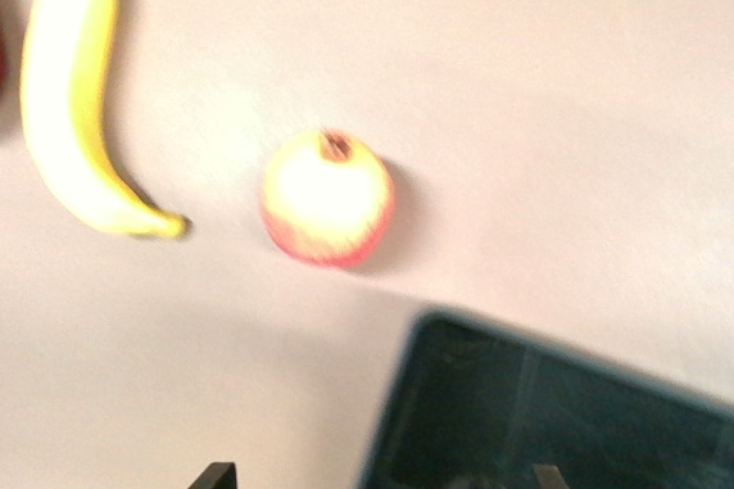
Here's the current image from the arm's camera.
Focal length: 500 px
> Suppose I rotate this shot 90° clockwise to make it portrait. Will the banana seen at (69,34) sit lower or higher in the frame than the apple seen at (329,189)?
Higher.
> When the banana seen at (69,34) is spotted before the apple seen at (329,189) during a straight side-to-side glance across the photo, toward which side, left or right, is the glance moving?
Right.
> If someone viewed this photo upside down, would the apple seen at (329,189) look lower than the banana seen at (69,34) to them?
No.
